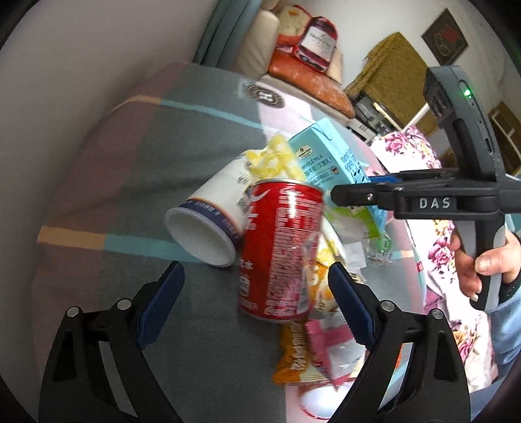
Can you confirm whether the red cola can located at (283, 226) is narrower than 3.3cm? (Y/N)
N
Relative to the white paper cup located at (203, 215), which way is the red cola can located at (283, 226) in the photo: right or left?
right
